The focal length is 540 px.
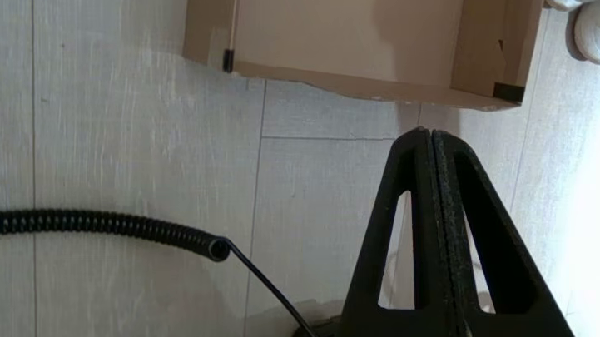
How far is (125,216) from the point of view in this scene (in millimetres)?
510

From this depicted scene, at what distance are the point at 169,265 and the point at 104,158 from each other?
0.127 metres

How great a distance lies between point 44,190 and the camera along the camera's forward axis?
1.631ft

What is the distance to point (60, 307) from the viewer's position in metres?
0.530

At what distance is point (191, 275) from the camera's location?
0.577 m

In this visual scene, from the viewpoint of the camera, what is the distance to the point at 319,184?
0.607 meters

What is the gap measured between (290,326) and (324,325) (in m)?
0.042

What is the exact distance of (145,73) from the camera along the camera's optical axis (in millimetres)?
501

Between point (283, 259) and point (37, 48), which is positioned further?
point (283, 259)

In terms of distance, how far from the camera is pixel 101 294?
0.542m

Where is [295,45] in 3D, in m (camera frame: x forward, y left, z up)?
(0.542, 0.004, 0.122)

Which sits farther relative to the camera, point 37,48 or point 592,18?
point 592,18

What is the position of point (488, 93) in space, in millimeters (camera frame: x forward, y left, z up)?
(576, -208, 83)

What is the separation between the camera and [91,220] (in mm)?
500

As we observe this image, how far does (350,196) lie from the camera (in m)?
0.629

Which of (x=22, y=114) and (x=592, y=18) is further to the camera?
(x=592, y=18)

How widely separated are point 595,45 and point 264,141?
472 mm

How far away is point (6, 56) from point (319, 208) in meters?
0.324

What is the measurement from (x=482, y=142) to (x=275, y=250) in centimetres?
30.2

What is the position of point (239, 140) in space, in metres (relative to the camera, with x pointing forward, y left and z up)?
(0.554, 0.059, 0.028)

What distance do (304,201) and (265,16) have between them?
20.3cm
